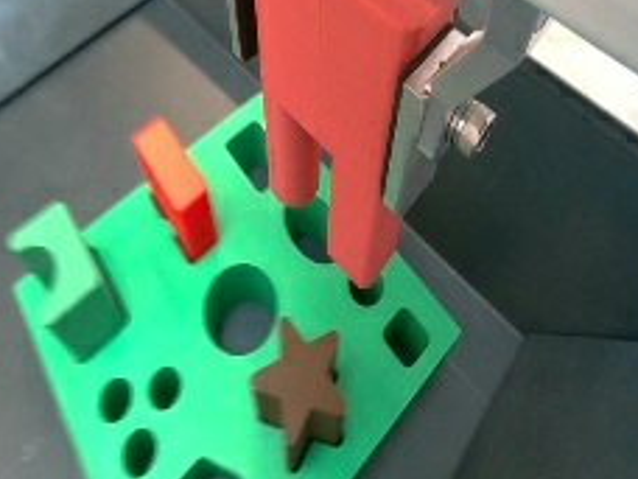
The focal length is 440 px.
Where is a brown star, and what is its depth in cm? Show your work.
Position in the image: (300, 396)
Edges: (257, 397), (337, 387)
Span in pixels = √((337 - 257)² + (397 - 387)²) = 81 px
Real span ≈ 4.5 cm
Depth = focal length · real span / span in pixels = 440 · 4.5 / 81 = 24.4 cm
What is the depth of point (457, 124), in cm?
10.7
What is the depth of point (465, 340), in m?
0.353
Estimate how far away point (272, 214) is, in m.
0.345
